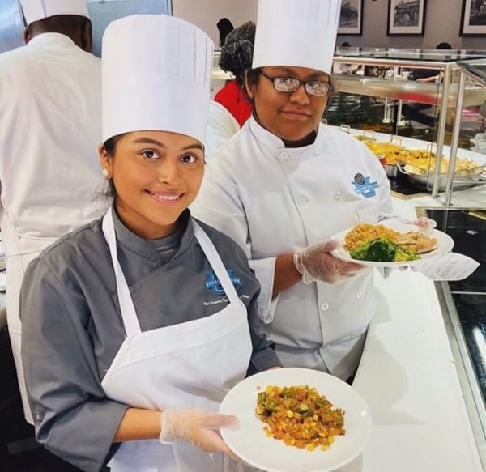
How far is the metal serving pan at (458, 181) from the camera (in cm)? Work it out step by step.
Edge pixels: (398, 173), (485, 174)
True span ≈ 38.0 cm
Span in the image = √((485 − 398)² + (174 − 173)²) = 87 px
Focal length ≈ 520 px
Depth = focal length × true span ÷ span in the image = 520 × 38.0 ÷ 87 = 227.1 cm
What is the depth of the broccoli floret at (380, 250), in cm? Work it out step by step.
Edge pixels: (350, 255), (417, 255)
True span ≈ 15.0 cm
Span in the image = 417 − 350 = 67 px
Depth = focal length × true span ÷ span in the image = 520 × 15.0 ÷ 67 = 116.4 cm
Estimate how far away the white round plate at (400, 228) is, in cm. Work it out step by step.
Edge pixels: (337, 243), (454, 243)
True span ≈ 27.6 cm
Span in the image = 454 − 337 = 117 px
Depth = focal length × true span ÷ span in the image = 520 × 27.6 ÷ 117 = 122.7 cm
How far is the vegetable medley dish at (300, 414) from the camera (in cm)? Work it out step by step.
Edge pixels: (256, 413), (344, 413)
True span ≈ 14.9 cm
Span in the image = 344 − 256 = 88 px
Depth = focal length × true span ÷ span in the image = 520 × 14.9 ÷ 88 = 88.0 cm
